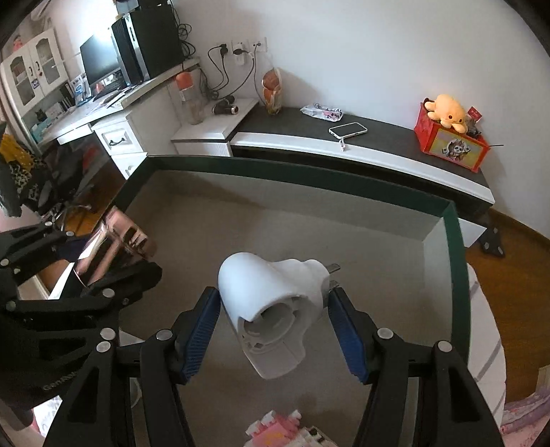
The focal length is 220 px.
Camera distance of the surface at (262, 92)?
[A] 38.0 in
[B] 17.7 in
A
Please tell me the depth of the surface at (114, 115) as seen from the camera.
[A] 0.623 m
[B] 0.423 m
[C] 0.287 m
A
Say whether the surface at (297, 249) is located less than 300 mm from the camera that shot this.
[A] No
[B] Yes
B
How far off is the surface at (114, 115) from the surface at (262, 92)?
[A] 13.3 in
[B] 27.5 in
B
